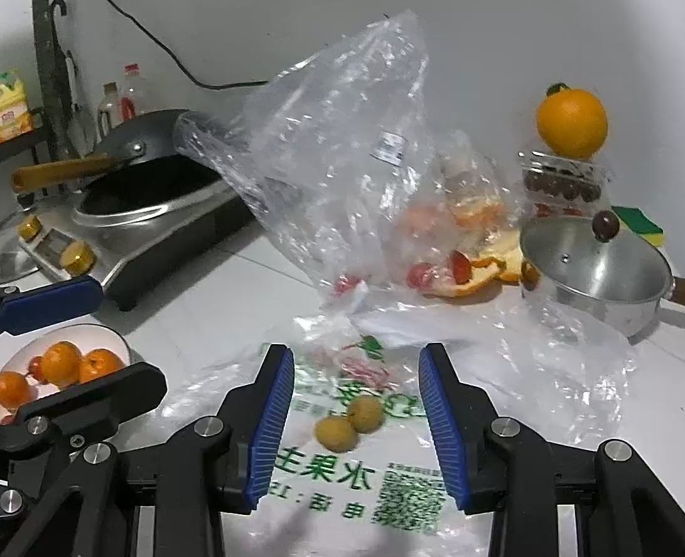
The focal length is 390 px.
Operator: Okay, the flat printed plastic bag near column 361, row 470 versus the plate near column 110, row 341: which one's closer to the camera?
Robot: the flat printed plastic bag
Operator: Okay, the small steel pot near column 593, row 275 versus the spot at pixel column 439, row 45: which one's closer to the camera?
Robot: the small steel pot near column 593, row 275
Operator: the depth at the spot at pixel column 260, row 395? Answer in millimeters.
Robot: roughly 90 millimeters
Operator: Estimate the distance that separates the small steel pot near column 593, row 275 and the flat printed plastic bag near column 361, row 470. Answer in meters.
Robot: roughly 0.254 meters
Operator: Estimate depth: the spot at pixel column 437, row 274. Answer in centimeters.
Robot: roughly 36.9 centimeters
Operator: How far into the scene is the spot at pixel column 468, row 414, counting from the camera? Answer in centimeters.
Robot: roughly 8.4 centimeters
